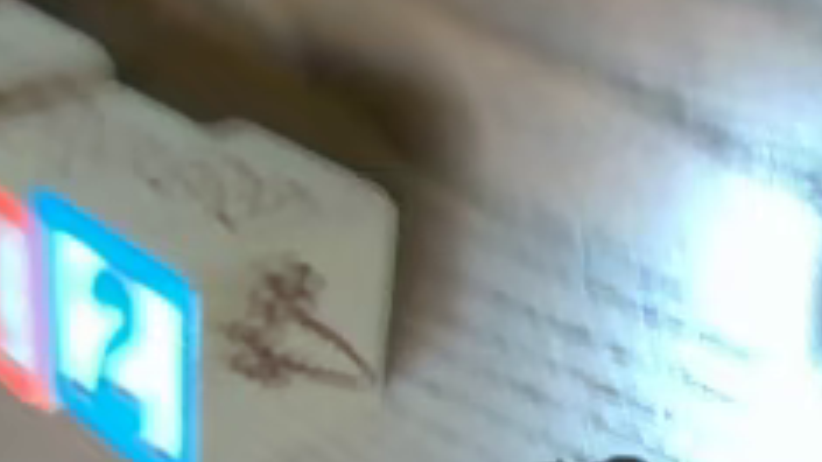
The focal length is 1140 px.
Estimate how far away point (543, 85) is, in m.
0.12
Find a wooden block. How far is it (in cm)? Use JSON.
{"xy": [211, 281], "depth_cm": 11.9}
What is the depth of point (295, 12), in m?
0.14
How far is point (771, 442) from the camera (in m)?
0.12
